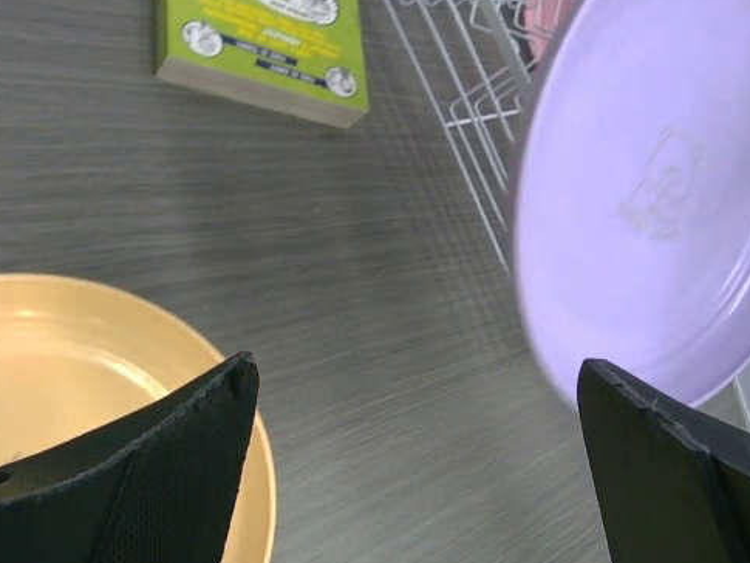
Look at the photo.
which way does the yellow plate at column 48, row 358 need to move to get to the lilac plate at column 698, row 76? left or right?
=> right
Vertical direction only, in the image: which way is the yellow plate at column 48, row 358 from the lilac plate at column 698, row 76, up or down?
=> down
